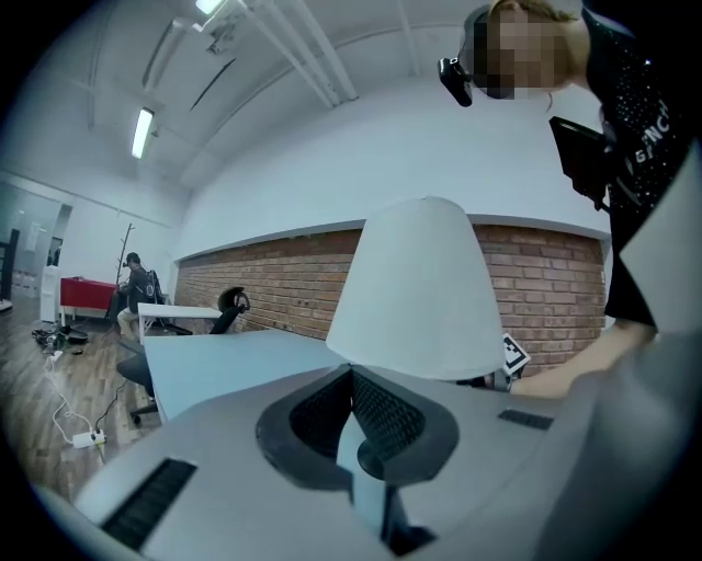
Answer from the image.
I want to know how far the spot at pixel (286, 169) is from the camera.

Its depth is about 1200 millimetres.

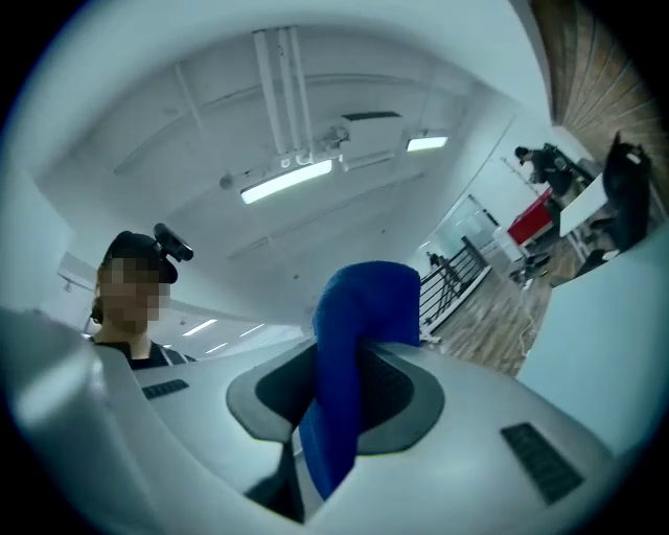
I want to know how far the spot at pixel (346, 140) is from the camera.

Its depth is about 1646 millimetres.

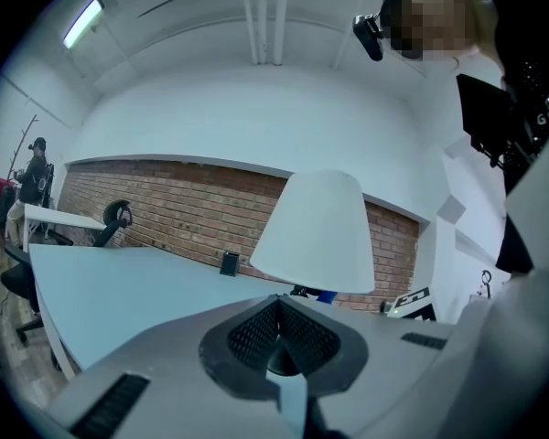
I want to know how far the spot at pixel (404, 194) is from the camera.

Its depth is about 834 millimetres.

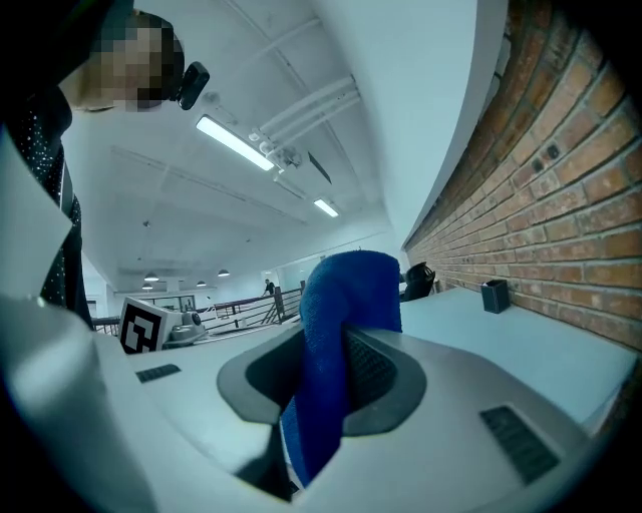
I want to know how far the spot at pixel (237, 170) is from the camera.

Its depth is about 2534 millimetres.

